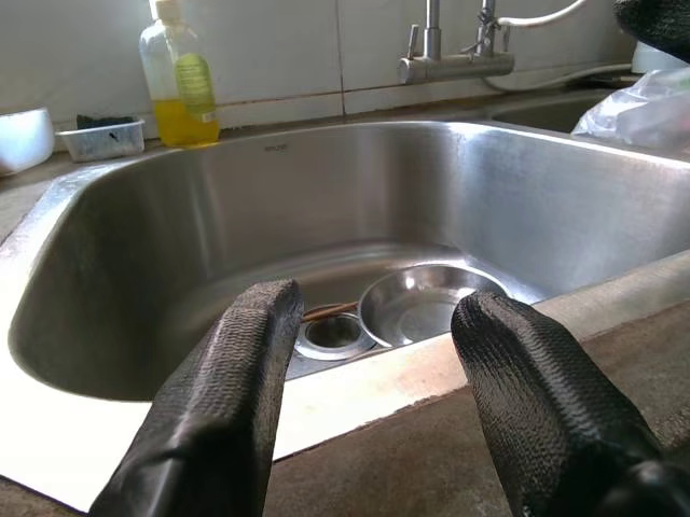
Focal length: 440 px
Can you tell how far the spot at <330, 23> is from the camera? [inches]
It's roughly 23 inches from the lens.
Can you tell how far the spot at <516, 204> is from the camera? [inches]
It's roughly 20 inches from the lens.
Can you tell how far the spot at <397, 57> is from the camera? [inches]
It's roughly 25 inches from the lens.
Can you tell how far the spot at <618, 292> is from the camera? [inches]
It's roughly 6 inches from the lens.
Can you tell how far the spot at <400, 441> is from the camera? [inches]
It's roughly 4 inches from the lens.
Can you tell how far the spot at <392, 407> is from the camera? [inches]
It's roughly 5 inches from the lens.
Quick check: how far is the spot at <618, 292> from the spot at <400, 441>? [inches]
I'd say 4 inches.
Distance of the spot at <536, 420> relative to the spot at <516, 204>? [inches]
roughly 19 inches
